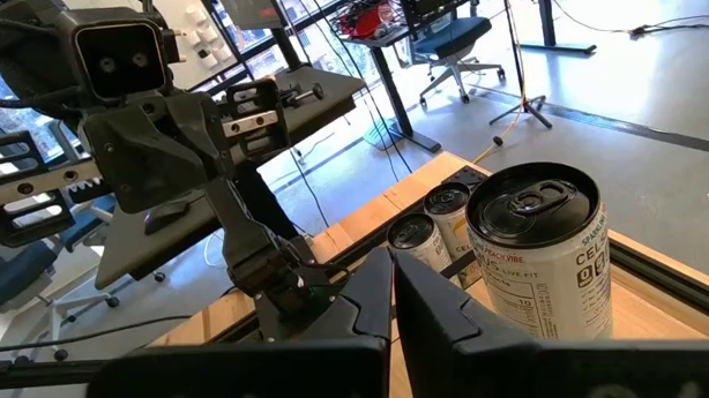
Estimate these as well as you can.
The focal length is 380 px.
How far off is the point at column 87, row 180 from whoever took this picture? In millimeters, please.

217mm.

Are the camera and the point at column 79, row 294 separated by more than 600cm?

No.

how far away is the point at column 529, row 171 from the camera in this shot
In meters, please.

0.174m.

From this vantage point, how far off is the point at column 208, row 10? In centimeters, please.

265.2cm.

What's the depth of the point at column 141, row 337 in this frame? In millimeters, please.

2160mm.

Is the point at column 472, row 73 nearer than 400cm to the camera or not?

Yes.

